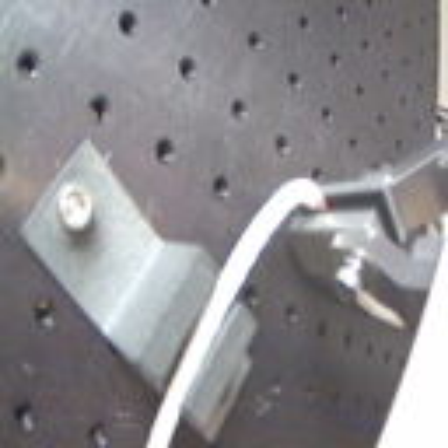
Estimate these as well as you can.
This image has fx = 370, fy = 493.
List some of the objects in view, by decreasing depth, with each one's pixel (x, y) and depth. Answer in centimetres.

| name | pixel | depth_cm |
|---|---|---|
| gray metal bracket | [145, 292] | 10.3 |
| silver metal screw | [75, 211] | 9.5 |

